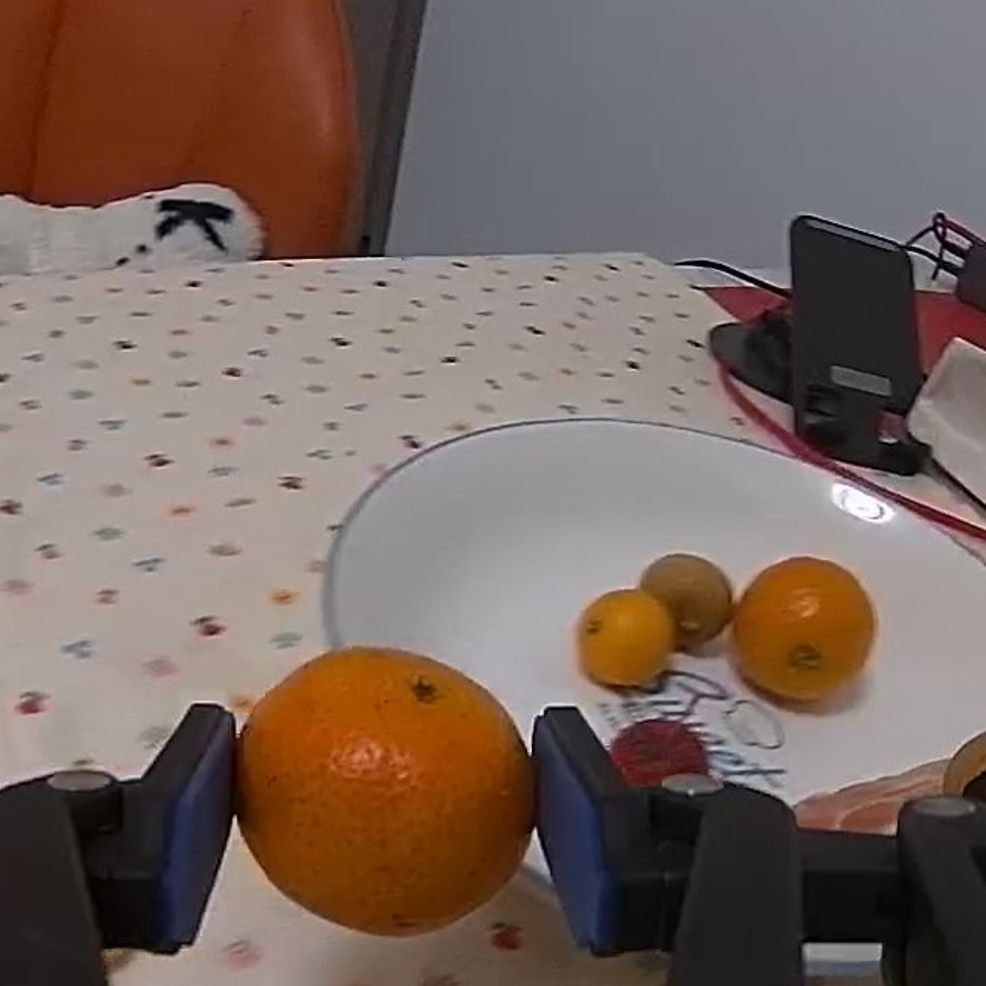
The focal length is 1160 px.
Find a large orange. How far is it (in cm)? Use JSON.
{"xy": [380, 769], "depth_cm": 13.5}
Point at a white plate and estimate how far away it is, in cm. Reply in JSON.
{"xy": [475, 552], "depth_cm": 31.4}
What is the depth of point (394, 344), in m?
0.48
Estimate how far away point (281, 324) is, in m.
0.48
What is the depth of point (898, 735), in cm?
29.2
